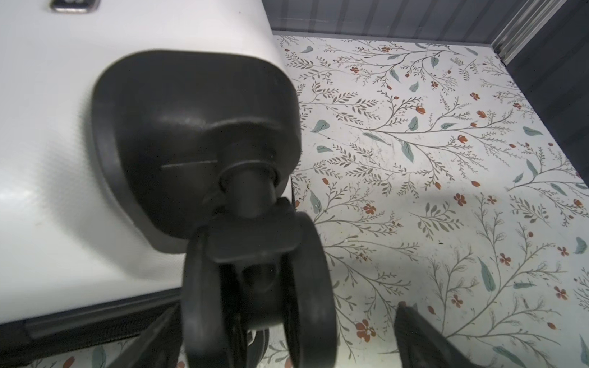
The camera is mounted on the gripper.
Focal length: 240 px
What is the distance between the camera and the spot at pixel (216, 149), in inches? Round it. Return JSON.
Answer:
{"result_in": 3}
What is the direct line distance between the black double wheel at (260, 304) and the spot at pixel (514, 23), in inches? Round it. Return JSON.
Answer:
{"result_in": 28}
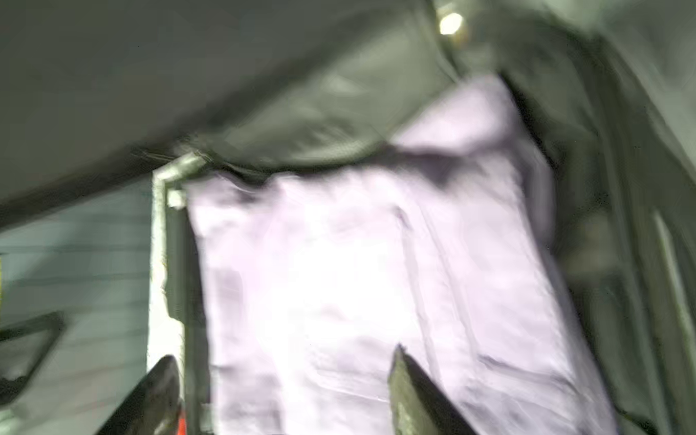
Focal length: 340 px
What is the distance between the camera and the jeans at (344, 283), in inches? Round it. Return JSON.
Answer:
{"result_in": 12}
What is the direct line distance between the jeans at (344, 283) and the spot at pixel (262, 221), in inches? Round it. Return JSON.
Answer:
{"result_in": 4}
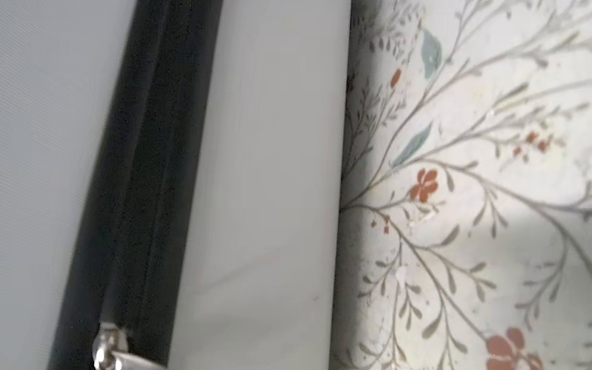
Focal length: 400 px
What is the distance between the camera and the spot at pixel (135, 123), in inches? Round it. Return JSON.
Answer:
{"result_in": 6}
What is the direct line distance between the spot at pixel (522, 229) and the spot at pixel (397, 23), in inches? Round it. Return JSON.
Answer:
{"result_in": 6}
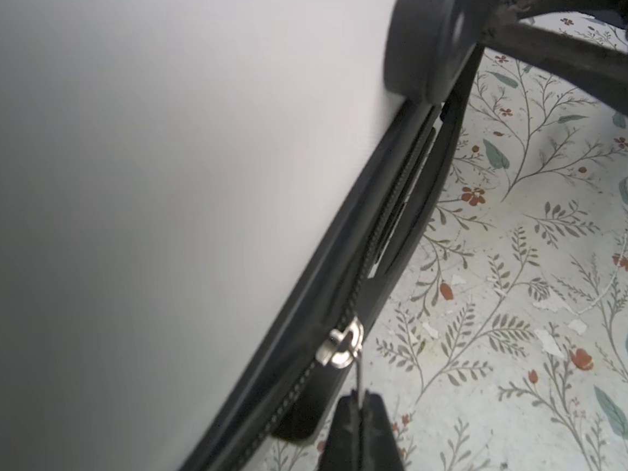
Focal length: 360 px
What is the distance between the camera and the spot at pixel (471, 234), in inches? Round it. Return JSON.
Answer:
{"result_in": 9}
What is the direct line distance between the spot at pixel (498, 315) and the spot at pixel (471, 234), in inches? Round it. Return JSON.
Answer:
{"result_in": 2}
